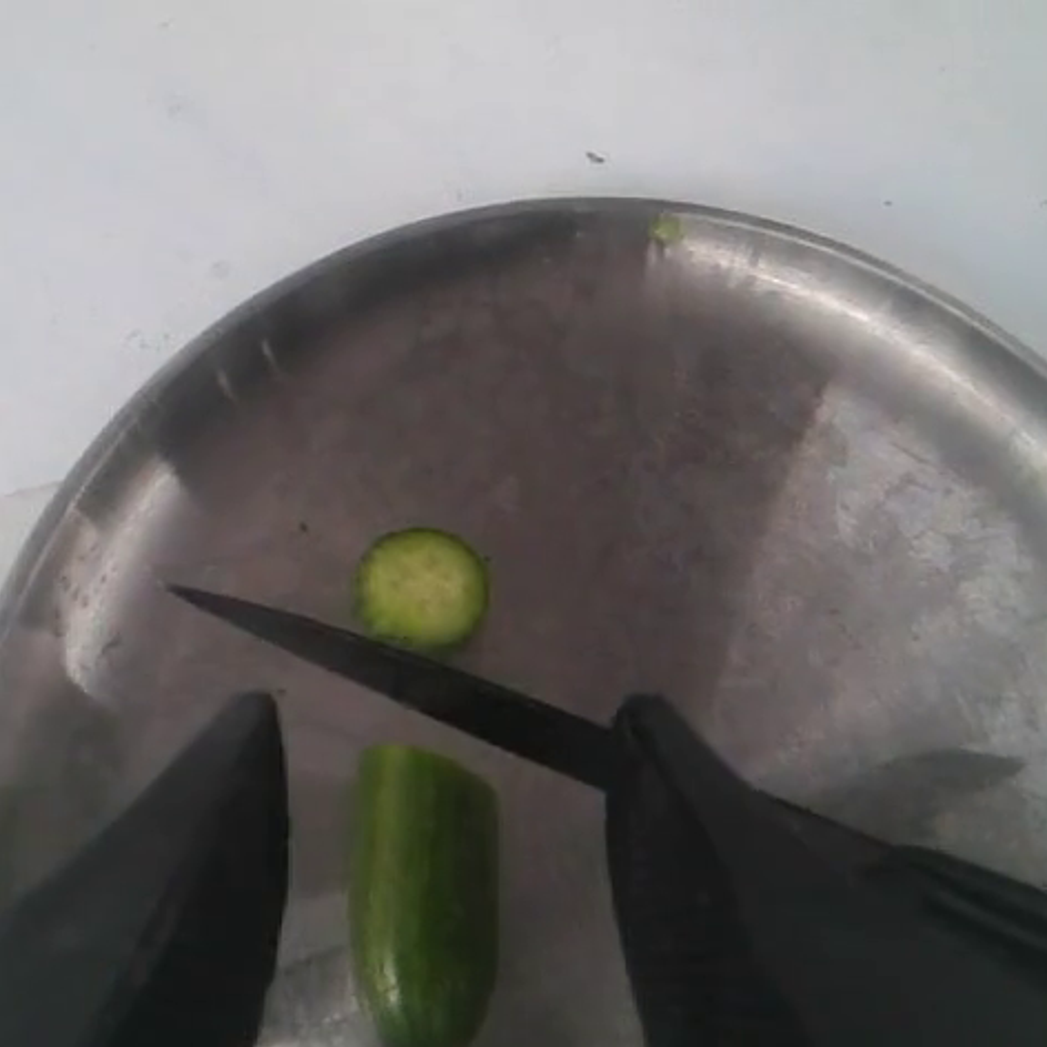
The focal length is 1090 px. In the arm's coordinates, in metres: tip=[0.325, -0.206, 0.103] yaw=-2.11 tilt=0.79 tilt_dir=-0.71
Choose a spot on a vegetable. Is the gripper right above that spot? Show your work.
Vegetable: pixel (424, 888)
Going straight down, the gripper lands at: (381, 835)
Gap right in the picture: about 0.007 m
Gap up in the picture: about -0.009 m
Picture right, in the arm's axes = (cos(yaw), sin(yaw)) = (cos(-2.11), sin(-2.11)) = (-0.513, -0.858)
Picture up, in the arm's axes = (-sin(yaw), cos(yaw)) = (0.858, -0.513)
Move = gap right * picture right + gap up * picture up = 0.007 * (-0.513, -0.858) + (-0.009) * (0.858, -0.513) = (-0.011, -0.001) m
Target = tip + move = (0.325, -0.206) + (-0.011, -0.001) = (0.314, -0.207) m
Length of the move = sqrt((-0.011)^2 + (-0.001)^2) = 0.011 m
Lined up (within 0.02 m)? 0.011 < 0.02, so yes
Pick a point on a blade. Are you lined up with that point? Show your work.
Blade: pixel (395, 673)
Going straight down, the gripper lands at: (381, 835)
Gap right in the picture: about 0.005 m
Gap up in the picture: about 0.031 m
Picture right, in the arm's axes = (cos(yaw), sin(yaw)) = (cos(-2.11), sin(-2.11)) = (-0.513, -0.858)
Picture up, in the arm's axes = (-sin(yaw), cos(yaw)) = (0.858, -0.513)
Move = gap right * picture right + gap up * picture up = 0.005 * (-0.513, -0.858) + 0.031 * (0.858, -0.513) = (0.024, -0.020) m
Target = tip + move = (0.325, -0.206) + (0.024, -0.020) = (0.349, -0.226) m
Length of the move = sqrt(0.024^2 + (-0.020)^2) = 0.031 m
Lined up (within 0.02 m)? 0.031 >= 0.02, so no
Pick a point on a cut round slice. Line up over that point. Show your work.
Cut round slice: pixel (424, 584)
Going straight down, the gripper lands at: (381, 835)
Gap right in the picture: about 0.007 m
Gap up in the picture: about 0.044 m
Picture right, in the arm's axes = (cos(yaw), sin(yaw)) = (cos(-2.11), sin(-2.11)) = (-0.513, -0.858)
Picture up, in the arm's axes = (-sin(yaw), cos(yaw)) = (0.858, -0.513)
Move = gap right * picture right + gap up * picture up = 0.007 * (-0.513, -0.858) + 0.044 * (0.858, -0.513) = (0.034, -0.029) m
Target = tip + move = (0.325, -0.206) + (0.034, -0.029) = (0.359, -0.235) m
Length of the move = sqrt(0.034^2 + (-0.029)^2) = 0.045 m
Already lined up (within 0.02 m)? 0.045 >= 0.02, so no
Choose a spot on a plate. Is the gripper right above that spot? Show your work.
Plate: pixel (928, 513)
Going straight down, the gripper lands at: (381, 835)
Gap right in the picture: about 0.121 m
Gap up in the picture: about 0.071 m
Picture right, in the arm's axes = (cos(yaw), sin(yaw)) = (cos(-2.11), sin(-2.11)) = (-0.513, -0.858)
Picture up, in the arm's axes = (-sin(yaw), cos(yaw)) = (0.858, -0.513)
Move = gap right * picture right + gap up * picture up = 0.121 * (-0.513, -0.858) + 0.071 * (0.858, -0.513) = (-0.001, -0.140) m
Target = tip + move = (0.325, -0.206) + (-0.001, -0.140) = (0.324, -0.346) m
Length of the move = sqrt((-0.001)^2 + (-0.140)^2) = 0.140 m
Lined up (within 0.02 m)? 0.140 >= 0.02, so no
